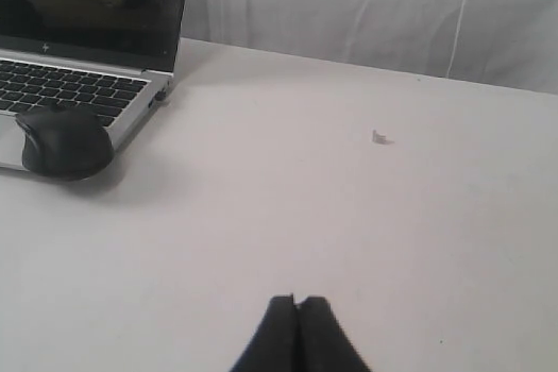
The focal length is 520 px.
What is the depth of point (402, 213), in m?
0.44
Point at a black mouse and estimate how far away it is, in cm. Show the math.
Position in the image: (65, 141)
Endpoints: (60, 107), (72, 180)
Size in the image = √((72 - 60)² + (180 - 107)²) = 74 px
Physical size ≈ 5.9 cm
Distance = focal length × physical size / size in the image = 520 × 5.9 / 74 = 41.5 cm
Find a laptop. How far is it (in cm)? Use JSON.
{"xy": [58, 69], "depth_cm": 55.3}
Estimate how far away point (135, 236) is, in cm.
38.0
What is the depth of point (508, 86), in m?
0.73
